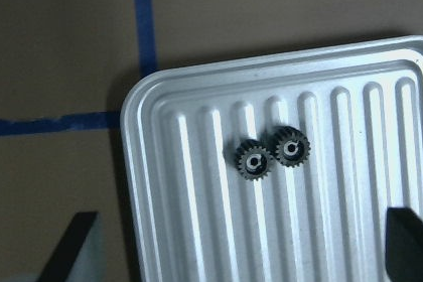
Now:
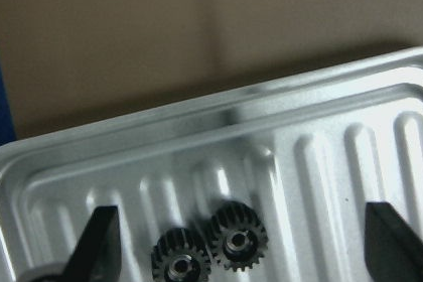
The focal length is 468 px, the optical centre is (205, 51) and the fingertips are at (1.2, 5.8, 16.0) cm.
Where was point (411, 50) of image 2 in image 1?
[410, 37]
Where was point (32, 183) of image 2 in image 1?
[165, 101]
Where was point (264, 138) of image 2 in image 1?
[313, 86]
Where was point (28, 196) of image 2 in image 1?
[161, 109]
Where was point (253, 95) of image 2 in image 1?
[308, 56]
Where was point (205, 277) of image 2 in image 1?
[269, 169]
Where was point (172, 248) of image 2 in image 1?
[251, 148]
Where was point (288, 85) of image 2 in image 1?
[332, 52]
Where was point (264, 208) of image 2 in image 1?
[307, 131]
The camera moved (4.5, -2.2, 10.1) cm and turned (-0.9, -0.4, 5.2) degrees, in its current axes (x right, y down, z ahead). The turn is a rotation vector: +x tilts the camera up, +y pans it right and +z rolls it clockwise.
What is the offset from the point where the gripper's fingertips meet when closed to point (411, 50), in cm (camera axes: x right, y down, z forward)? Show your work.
Same point in image 1: (410, 37)
Lens distortion: small
Without the rotation = (410, 37) rotated by (0.9, 0.4, -5.2) degrees = (412, 11)
Shift in y = 11 - 50 = -39 px
Pixels from centre = 11 - 51 = -40 px
Depth = (focal length · move down - pixels from centre · move ahead) / shift = (468 · (-2.2) - (-40) · 10.1) / (-39) = (-1029.6 - (-404)) / (-39) = -625.6 / (-39) = 16.0 cm
Right of the camera = (x - centre x) · depth / focal length = (411 - 205) · 16.0 / 468 = 7.0 cm
Down from the camera = (y - centre y) · depth / focal length = (50 - 51) · 16.0 / 468 = 0.0 cm
From the fingertips = (right, down, depth) - fingertips = (7.0, 0.0, 16.0) - (1.2, 5.8, 16.0) = (5.8, -5.8, 0.0) cm
Would closing now pinch that exact spot? no
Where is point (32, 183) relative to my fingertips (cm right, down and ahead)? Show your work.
Same point in image 1: (165, 101)
Lens distortion: small
Without the rotation = (165, 101) rotated by (0.9, 0.4, -5.2) degrees = (173, 97)
Shift in x = 173 - 32 = 141 px
Pixels from centre = 173 - 205 = -32 px
Depth = (focal length · move right - pixels from centre · move ahead) / shift = (468 · 4.5 - (-32) · 10.1) / 141 = (2106 - (-323.2)) / 141 = 2429.2 / 141 = 17.2 cm
Right of the camera = (x - centre x) · depth / focal length = (32 - 205) · 17.2 / 468 = -6.4 cm
Down from the camera = (y - centre y) · depth / focal length = (183 - 51) · 17.2 / 468 = 4.9 cm
From the fingertips = (right, down, depth) - fingertips = (-6.4, 4.9, 17.2) - (1.2, 5.8, 16.0) = (-7.6, -0.9, 1.2) cm
Would closing now pinch that exact spot? no
